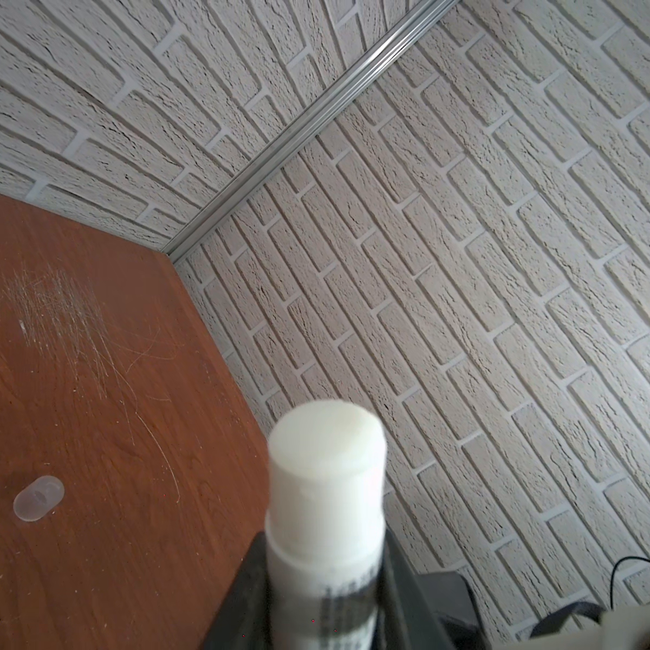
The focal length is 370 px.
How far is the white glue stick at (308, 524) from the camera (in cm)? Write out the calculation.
Real span ~ 2.4 cm
Opposite edges: (265, 524), (384, 526)
Apparent span = sqrt((384 - 265)**2 + (526 - 524)**2) = 119 px
Distance = focal length * real span / apparent span = 370 * 2.4 / 119 = 7.5 cm
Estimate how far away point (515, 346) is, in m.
0.600
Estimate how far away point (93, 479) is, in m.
0.364
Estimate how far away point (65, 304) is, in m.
0.458
